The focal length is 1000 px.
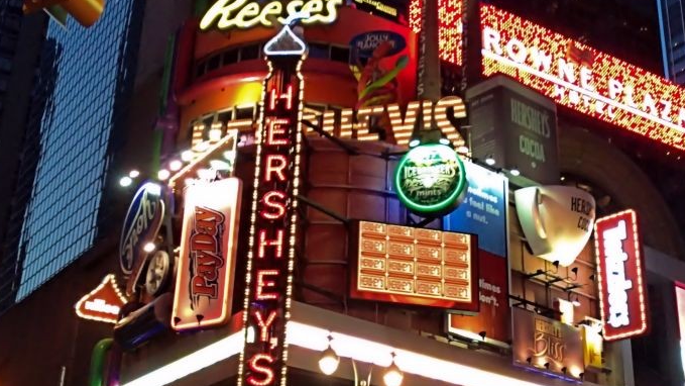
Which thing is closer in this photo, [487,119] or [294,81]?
[294,81]

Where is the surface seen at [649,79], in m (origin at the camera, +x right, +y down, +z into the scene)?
(16.04, -5.93, 51.18)

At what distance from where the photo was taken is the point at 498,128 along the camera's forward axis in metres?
35.9

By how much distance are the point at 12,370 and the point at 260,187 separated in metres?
21.2

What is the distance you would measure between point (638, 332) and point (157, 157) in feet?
101

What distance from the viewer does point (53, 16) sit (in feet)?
24.7

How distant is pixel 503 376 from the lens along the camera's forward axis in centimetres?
3046

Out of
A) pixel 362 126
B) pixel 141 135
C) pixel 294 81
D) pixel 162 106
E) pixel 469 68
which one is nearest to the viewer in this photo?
pixel 294 81

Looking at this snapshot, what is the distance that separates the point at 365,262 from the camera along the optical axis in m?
28.9

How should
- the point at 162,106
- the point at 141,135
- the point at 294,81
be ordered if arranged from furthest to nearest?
the point at 141,135, the point at 162,106, the point at 294,81

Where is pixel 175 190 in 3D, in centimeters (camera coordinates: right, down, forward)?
(-544, -9, 3296)

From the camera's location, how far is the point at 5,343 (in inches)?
1767

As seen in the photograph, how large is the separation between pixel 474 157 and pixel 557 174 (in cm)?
323

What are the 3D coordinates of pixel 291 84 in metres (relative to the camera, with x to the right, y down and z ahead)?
(-1.47, -3.12, 28.72)

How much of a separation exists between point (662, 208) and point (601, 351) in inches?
701

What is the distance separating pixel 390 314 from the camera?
1161 inches

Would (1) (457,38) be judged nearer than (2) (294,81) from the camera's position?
No

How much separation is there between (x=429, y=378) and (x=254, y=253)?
6.42m

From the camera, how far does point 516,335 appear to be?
30.9 m

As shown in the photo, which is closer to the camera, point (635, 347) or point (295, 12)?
point (635, 347)

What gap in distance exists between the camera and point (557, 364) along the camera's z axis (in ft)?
104

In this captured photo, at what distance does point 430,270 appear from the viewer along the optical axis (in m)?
29.4

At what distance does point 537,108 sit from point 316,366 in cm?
1595
